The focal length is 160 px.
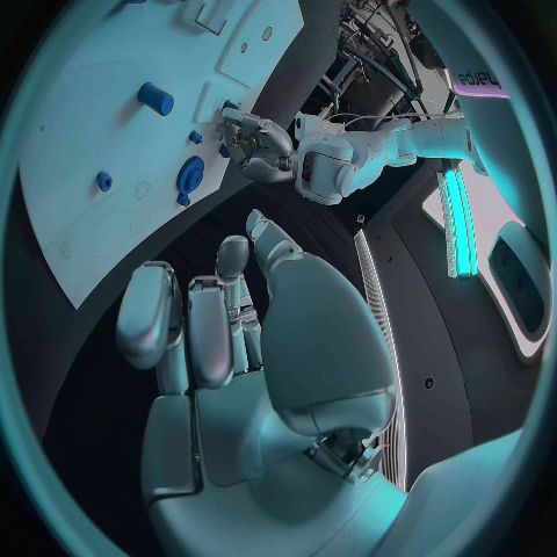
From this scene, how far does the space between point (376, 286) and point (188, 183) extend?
219.9 cm

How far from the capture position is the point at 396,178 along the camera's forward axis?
211.0 cm

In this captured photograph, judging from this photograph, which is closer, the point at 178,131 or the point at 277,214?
the point at 178,131

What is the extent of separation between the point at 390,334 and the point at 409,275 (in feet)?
2.100

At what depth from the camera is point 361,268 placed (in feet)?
7.349

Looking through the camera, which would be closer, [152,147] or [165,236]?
[152,147]

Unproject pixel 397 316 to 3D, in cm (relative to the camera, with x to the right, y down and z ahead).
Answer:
(135.3, 32.8, 138.3)

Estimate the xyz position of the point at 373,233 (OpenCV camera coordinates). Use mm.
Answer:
(1696, -619, 2325)

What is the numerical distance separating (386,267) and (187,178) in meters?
2.306

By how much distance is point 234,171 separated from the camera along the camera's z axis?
42.8 centimetres

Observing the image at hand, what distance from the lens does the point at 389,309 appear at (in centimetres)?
151.0

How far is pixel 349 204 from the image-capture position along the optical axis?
2.754 metres

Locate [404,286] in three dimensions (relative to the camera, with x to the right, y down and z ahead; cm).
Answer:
(152.5, 6.7, 145.5)

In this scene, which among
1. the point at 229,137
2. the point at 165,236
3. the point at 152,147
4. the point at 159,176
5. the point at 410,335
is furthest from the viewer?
the point at 410,335

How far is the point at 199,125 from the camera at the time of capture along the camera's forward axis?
17.6 cm

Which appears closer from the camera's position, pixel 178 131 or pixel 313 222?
pixel 178 131

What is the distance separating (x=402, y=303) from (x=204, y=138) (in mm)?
1993

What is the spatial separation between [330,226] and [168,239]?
2220mm

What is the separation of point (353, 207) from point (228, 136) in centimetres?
314.1

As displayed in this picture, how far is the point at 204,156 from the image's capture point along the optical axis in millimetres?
242

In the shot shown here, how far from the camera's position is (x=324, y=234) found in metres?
1.956

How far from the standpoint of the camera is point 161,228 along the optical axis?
259mm

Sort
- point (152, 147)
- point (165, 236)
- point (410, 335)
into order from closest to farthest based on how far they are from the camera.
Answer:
point (152, 147) → point (165, 236) → point (410, 335)
